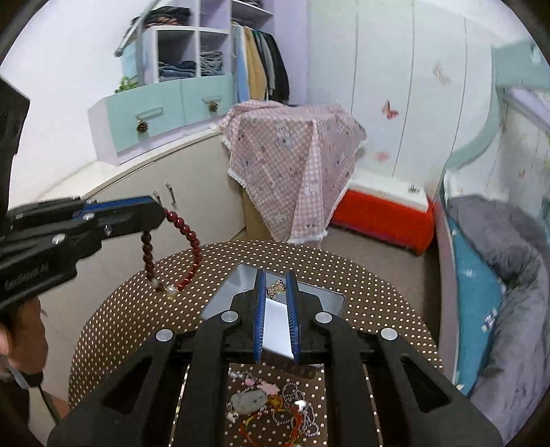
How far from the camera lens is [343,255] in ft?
4.299

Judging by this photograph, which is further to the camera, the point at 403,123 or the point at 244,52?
the point at 403,123

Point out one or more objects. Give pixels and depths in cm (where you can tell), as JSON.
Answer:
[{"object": "round table", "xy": [144, 309], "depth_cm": 27.1}, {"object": "pink checked cloth", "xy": [292, 165], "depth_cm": 93.5}, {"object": "small bow-shaped jewel", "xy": [277, 288]}, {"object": "open grey box", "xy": [237, 289]}, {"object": "bracelet", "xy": [187, 241]}]

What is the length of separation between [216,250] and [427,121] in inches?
59.07

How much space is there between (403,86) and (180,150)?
4.567ft

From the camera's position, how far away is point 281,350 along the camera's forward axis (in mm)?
178

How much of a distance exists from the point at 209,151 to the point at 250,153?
21.0 cm

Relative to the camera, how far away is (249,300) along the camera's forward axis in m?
0.093

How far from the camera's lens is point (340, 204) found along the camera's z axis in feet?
4.425

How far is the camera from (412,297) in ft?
3.273

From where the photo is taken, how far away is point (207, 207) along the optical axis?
3.478 ft

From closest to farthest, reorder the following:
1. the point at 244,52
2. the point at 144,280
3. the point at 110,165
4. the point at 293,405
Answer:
the point at 293,405 < the point at 144,280 < the point at 110,165 < the point at 244,52

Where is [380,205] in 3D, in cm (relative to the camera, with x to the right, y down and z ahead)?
(66.3, -11.8, 120.2)

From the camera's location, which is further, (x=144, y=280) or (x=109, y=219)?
(x=144, y=280)

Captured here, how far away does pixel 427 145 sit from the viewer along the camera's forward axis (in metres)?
1.112

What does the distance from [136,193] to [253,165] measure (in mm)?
596

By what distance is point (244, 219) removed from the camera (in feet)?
4.561

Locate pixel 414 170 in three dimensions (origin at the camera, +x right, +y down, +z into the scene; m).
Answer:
(1.014, -0.389, 1.264)
